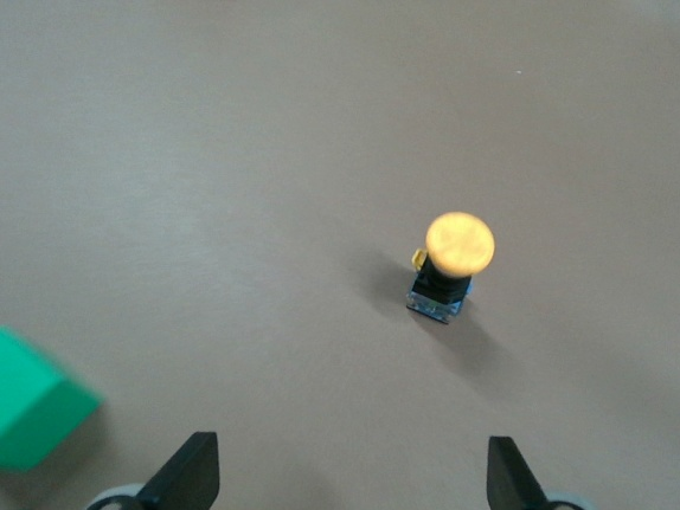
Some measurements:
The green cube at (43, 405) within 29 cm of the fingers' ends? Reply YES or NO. YES
